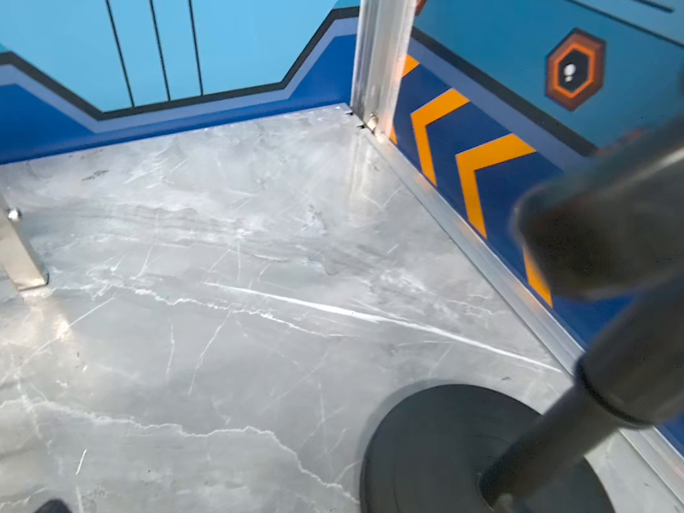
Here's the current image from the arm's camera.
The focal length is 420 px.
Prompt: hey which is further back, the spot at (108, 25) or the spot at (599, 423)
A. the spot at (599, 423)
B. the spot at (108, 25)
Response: B

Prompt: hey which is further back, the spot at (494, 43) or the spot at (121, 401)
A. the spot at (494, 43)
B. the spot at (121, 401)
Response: A

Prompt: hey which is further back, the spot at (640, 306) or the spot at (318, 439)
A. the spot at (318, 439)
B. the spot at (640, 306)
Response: A

